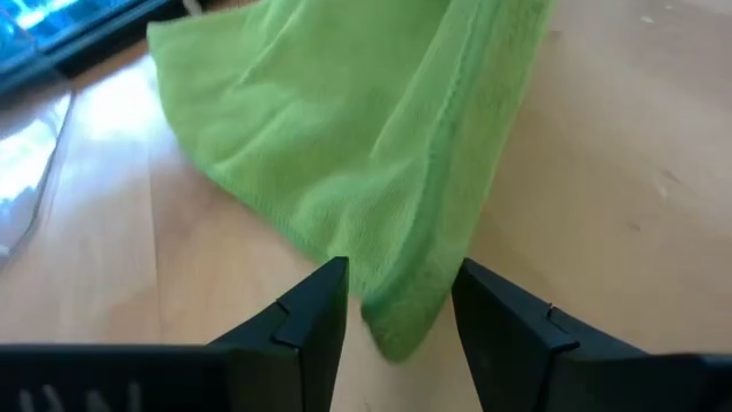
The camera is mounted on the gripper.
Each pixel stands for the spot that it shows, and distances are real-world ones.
How far apart, point to point, are the spot at (162, 298) and the spot at (68, 198)?
=> 5.3 inches
Camera distance of the spot at (414, 184)?
=> 6.0 inches
At what distance from the camera does the spot at (25, 337) appear?
=> 7.1 inches
Is the spot at (8, 188) further back in the scene than the spot at (566, 269)? (Y/N)
=> Y
depth from camera for the spot at (68, 198)
=> 9.5 inches
